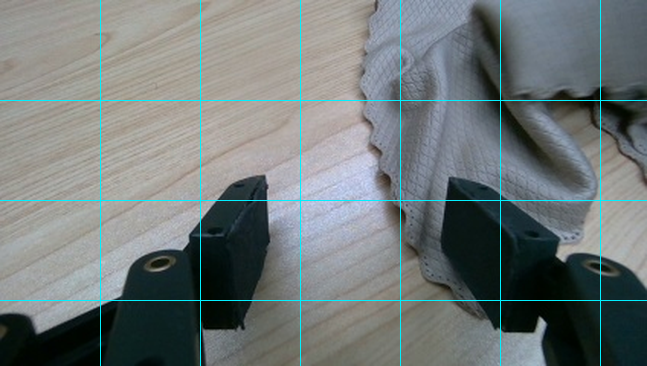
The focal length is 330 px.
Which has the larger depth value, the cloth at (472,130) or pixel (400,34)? pixel (400,34)
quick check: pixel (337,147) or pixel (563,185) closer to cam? pixel (563,185)
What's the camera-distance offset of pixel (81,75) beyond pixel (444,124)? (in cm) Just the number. 4.1
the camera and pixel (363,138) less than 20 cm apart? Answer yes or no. Yes.
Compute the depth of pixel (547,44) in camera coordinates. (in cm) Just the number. 11.3
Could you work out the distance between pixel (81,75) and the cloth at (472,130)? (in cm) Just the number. 16.4
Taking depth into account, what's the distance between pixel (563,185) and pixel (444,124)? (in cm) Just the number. 4.0
